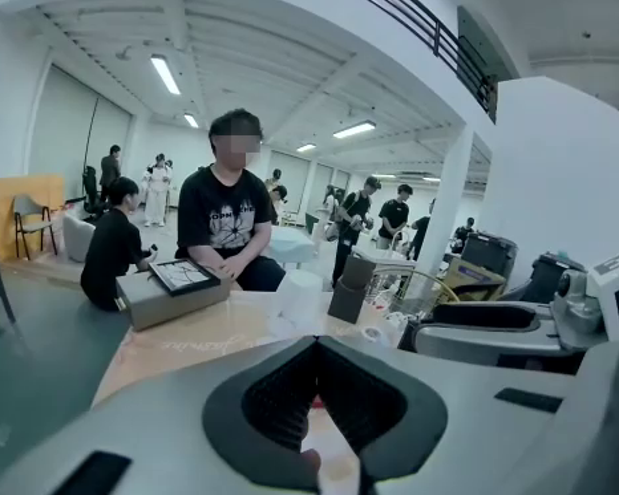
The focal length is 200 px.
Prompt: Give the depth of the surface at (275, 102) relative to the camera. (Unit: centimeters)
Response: Approximately 312.9 centimeters.

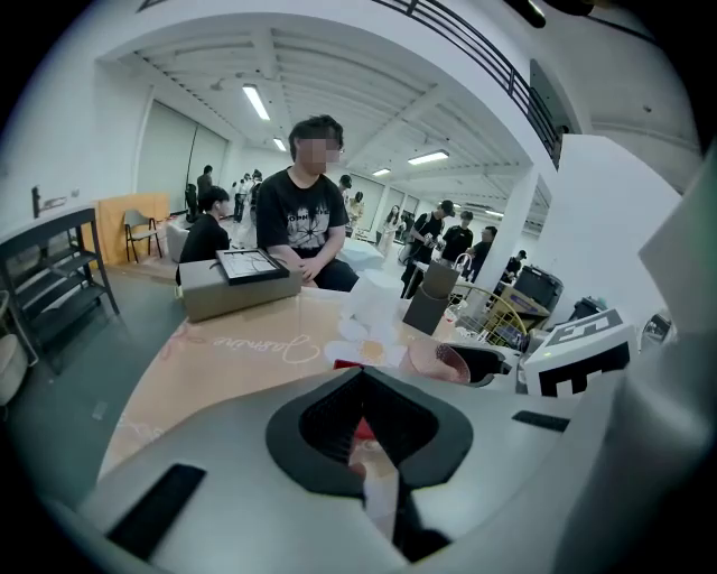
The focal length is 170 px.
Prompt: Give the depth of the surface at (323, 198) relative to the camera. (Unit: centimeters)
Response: Approximately 70.1 centimeters.

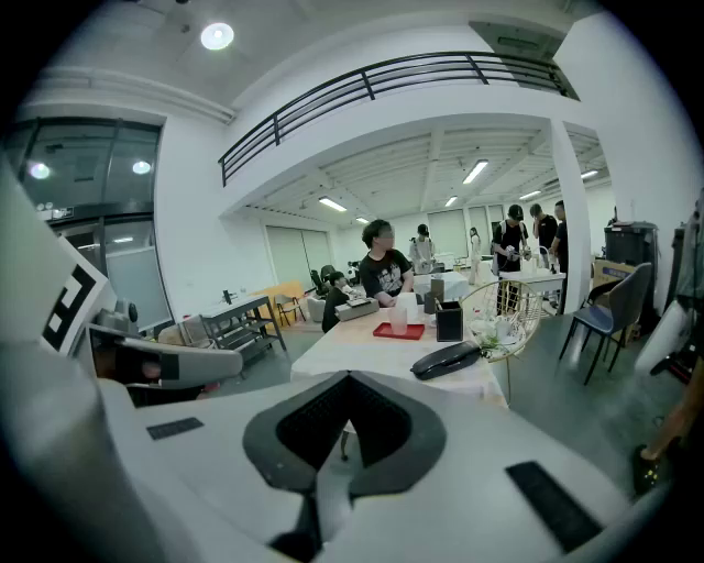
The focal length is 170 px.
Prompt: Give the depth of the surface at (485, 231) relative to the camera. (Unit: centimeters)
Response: Approximately 444.5 centimeters.

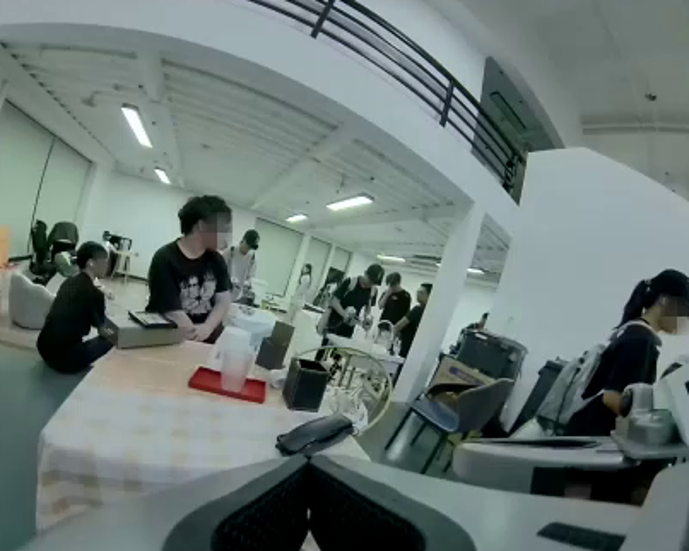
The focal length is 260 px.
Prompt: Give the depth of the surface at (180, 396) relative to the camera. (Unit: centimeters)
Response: Approximately 44.8 centimeters.

